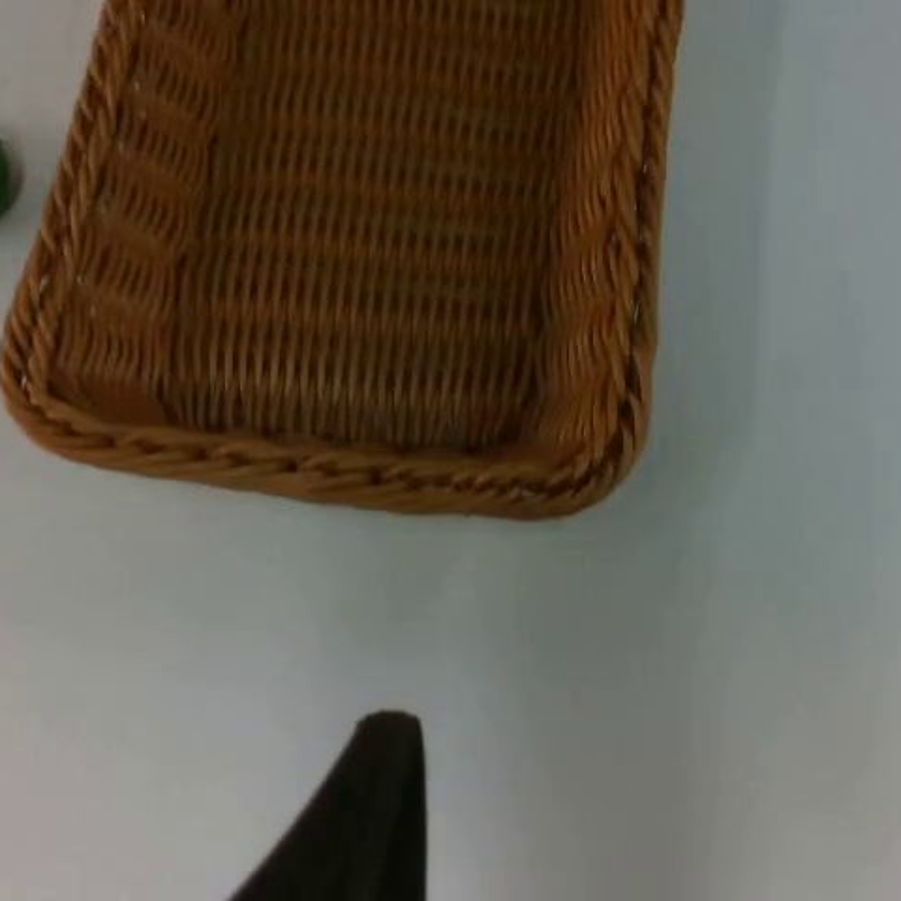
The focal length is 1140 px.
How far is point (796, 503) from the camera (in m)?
0.402
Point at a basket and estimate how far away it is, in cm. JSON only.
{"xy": [340, 263], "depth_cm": 42.0}
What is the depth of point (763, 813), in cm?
37.2
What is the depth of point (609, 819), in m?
0.371
